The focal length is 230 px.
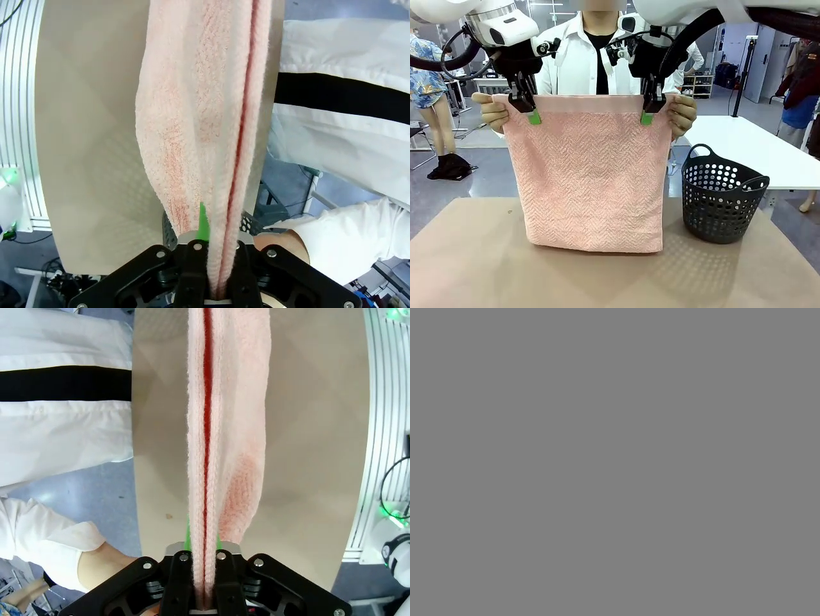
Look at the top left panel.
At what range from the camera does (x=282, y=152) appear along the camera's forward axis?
2.045ft

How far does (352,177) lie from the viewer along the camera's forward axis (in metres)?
0.429

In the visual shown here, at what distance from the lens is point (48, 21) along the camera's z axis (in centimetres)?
36.5

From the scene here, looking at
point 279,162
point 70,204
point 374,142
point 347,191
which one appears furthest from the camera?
point 347,191

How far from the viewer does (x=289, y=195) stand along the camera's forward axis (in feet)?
6.336

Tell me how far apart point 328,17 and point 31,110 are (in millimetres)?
2071

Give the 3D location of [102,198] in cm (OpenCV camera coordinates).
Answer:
(-26.1, 10.3, 53.6)

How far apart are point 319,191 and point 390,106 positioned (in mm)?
1915

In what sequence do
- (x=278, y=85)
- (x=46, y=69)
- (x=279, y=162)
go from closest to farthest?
(x=46, y=69), (x=278, y=85), (x=279, y=162)

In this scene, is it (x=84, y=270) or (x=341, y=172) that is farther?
(x=84, y=270)

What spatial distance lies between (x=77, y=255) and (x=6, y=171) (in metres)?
0.356

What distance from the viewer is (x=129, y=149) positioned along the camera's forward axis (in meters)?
0.520

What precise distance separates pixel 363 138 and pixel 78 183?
63.3 cm

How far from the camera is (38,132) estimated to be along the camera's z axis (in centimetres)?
43.9

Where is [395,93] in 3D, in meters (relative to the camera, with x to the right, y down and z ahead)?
(0.330, -0.110, 0.296)

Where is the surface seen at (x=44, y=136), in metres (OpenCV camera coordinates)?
(-0.376, -0.047, 0.447)

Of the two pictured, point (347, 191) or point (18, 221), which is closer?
point (18, 221)

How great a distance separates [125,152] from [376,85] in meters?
0.548

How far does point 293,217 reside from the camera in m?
2.034

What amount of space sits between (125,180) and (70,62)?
0.306 metres

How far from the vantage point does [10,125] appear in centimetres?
51.4

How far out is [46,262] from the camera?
1.465 metres

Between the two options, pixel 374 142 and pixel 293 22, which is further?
pixel 293 22
